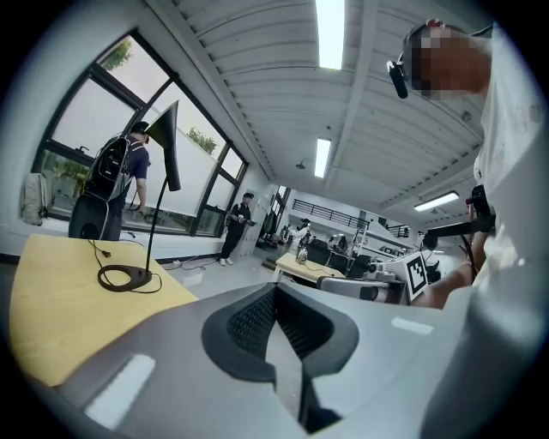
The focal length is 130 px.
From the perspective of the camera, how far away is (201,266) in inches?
81.47

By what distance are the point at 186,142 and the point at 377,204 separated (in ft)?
16.910

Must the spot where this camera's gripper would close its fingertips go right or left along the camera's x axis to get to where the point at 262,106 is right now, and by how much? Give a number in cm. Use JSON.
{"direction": "left", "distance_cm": 19.2}

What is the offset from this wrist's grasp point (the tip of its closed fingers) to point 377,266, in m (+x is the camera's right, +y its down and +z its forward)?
(0.191, 0.036, 0.092)

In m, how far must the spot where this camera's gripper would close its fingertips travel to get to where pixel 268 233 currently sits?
4.578

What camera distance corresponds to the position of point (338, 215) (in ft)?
15.540

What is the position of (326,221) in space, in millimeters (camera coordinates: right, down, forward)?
(2019, 70, 4725)

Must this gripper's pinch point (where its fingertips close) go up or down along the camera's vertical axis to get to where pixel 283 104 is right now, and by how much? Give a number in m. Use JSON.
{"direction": "up", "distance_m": 1.794}

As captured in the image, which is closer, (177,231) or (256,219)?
(177,231)

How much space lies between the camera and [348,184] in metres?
3.170

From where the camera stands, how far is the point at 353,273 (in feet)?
5.235

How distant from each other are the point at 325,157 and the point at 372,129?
86.6cm

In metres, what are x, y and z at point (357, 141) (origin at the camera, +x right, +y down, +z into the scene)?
(1.391, -1.296, 1.737)

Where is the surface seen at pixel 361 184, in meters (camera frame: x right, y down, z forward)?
(2.260, -0.901, 2.890)

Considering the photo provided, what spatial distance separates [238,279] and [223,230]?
1.413 metres

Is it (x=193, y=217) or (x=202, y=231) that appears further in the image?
(x=202, y=231)

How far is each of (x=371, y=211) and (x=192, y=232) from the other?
495.2 centimetres

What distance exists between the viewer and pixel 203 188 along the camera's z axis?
2.318 meters

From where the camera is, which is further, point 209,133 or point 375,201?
point 375,201

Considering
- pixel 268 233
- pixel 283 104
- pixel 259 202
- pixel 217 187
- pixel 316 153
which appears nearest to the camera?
pixel 283 104

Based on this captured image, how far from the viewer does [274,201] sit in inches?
191.31

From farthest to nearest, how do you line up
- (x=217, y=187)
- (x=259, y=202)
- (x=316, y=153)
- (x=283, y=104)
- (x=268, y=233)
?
(x=268, y=233) → (x=259, y=202) → (x=217, y=187) → (x=316, y=153) → (x=283, y=104)

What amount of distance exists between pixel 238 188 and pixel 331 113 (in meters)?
2.609

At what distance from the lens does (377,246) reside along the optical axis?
3.156 m

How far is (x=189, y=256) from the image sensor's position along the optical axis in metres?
2.038

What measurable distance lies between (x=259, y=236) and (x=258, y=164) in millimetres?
2322

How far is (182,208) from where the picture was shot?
2.003 m
